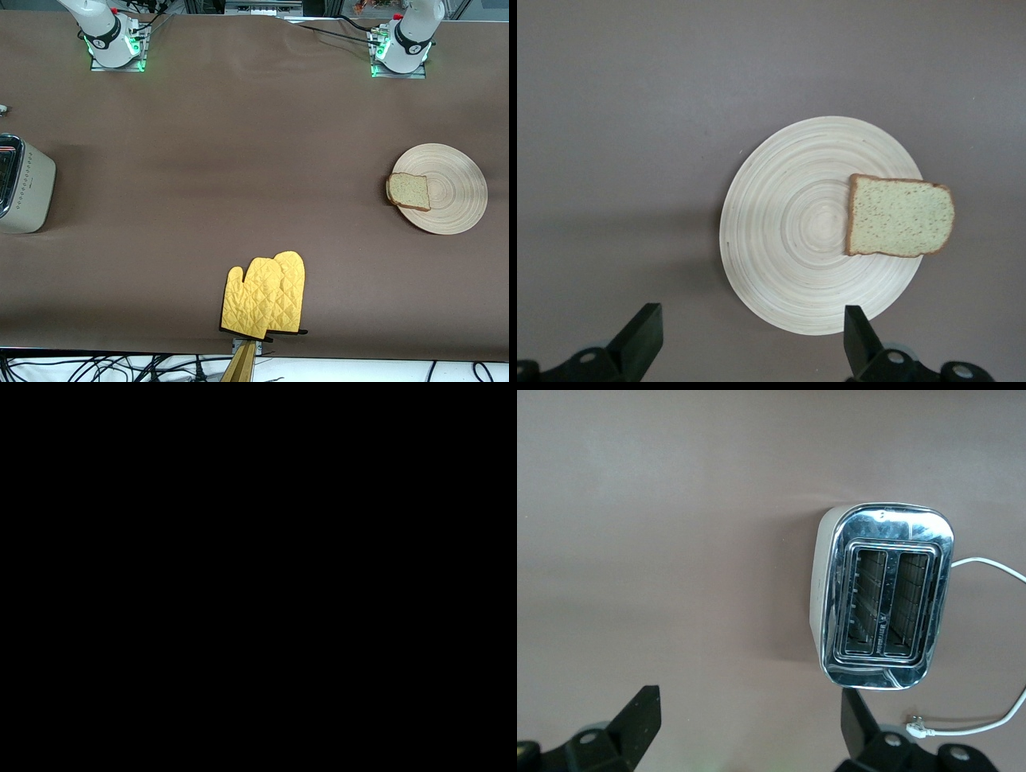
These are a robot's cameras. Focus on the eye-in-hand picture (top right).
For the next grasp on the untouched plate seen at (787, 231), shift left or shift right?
right
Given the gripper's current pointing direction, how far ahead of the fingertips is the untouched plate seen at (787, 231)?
26.3 cm
